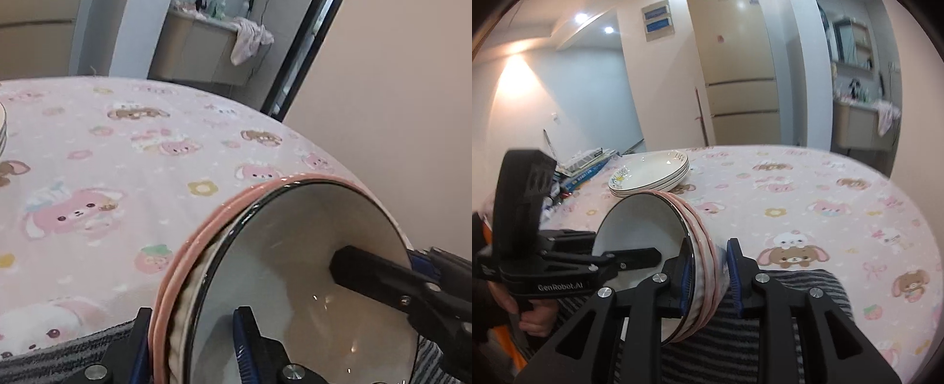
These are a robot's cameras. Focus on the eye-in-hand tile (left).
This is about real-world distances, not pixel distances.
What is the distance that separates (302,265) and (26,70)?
52.14 inches

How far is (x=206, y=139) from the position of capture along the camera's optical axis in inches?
16.14

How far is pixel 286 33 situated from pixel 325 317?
7.303 ft

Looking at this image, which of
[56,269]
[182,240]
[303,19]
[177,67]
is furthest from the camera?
[303,19]

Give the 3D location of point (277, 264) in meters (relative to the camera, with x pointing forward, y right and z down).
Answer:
(0.124, 0.018, 0.030)

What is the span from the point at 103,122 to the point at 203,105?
0.215m

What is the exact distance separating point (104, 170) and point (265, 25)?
2.206m

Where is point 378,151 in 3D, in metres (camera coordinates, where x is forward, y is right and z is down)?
(0.633, 0.330, -0.103)

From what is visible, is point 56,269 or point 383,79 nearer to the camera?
point 56,269

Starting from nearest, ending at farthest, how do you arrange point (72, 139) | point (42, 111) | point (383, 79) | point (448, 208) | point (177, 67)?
point (72, 139)
point (42, 111)
point (448, 208)
point (383, 79)
point (177, 67)

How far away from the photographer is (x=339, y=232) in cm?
13.0

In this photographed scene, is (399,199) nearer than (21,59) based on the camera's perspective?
Yes

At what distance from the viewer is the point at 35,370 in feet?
0.343

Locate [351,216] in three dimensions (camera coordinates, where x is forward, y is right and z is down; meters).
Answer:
(0.128, 0.053, 0.009)

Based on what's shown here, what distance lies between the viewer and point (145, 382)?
7.3 centimetres

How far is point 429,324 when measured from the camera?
0.300 ft

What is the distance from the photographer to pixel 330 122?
700 mm

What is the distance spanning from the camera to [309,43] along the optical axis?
2033 millimetres

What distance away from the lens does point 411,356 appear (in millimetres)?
119

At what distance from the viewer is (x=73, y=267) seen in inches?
6.92

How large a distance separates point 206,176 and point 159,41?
4.981ft

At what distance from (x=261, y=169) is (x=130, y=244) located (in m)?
0.230

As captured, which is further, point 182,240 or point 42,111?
point 42,111
